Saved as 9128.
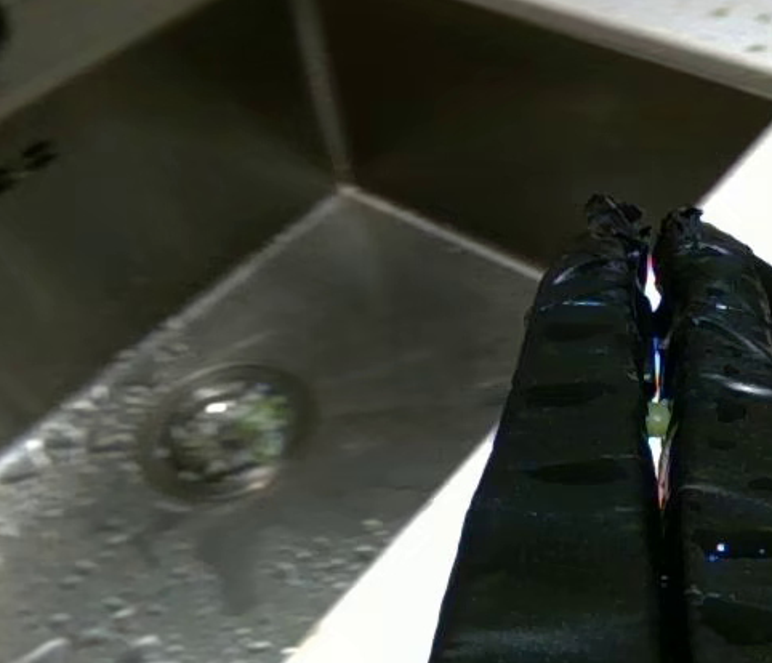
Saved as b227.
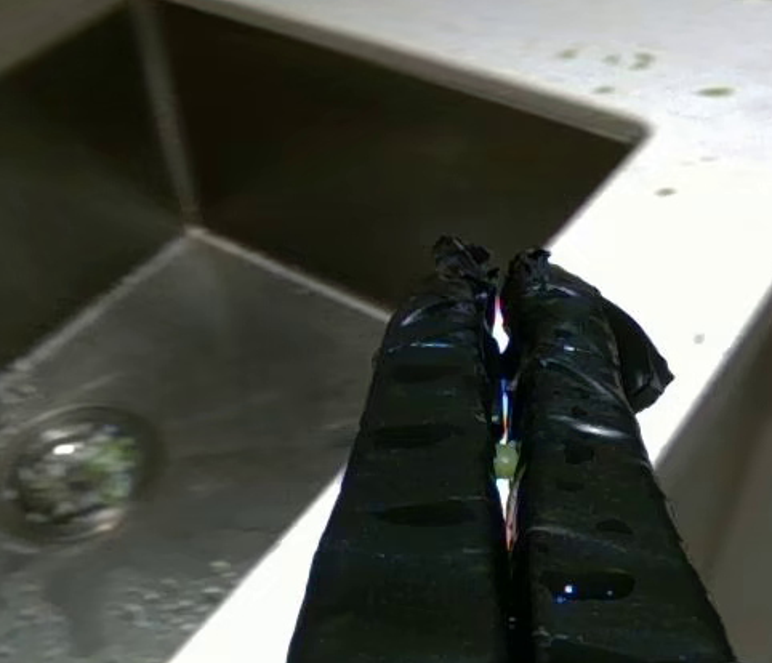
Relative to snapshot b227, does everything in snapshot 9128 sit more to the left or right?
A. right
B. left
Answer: A
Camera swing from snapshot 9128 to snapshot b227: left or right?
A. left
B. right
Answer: B
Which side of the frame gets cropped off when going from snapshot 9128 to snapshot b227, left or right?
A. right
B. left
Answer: B
